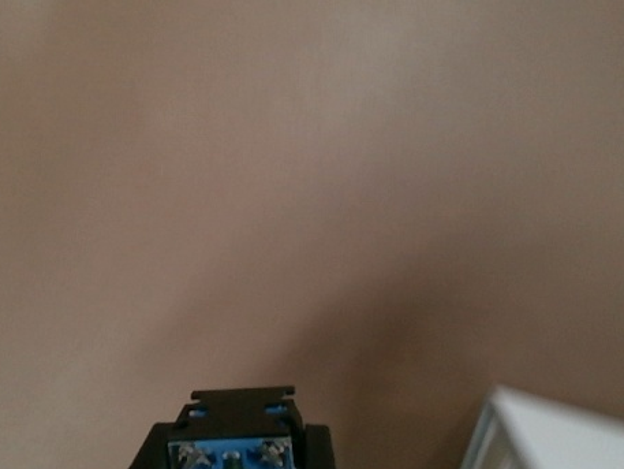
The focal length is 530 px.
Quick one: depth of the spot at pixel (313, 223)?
~43.8 cm

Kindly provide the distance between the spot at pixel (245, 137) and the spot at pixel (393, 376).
~23.6 cm

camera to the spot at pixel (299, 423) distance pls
~14.7 cm

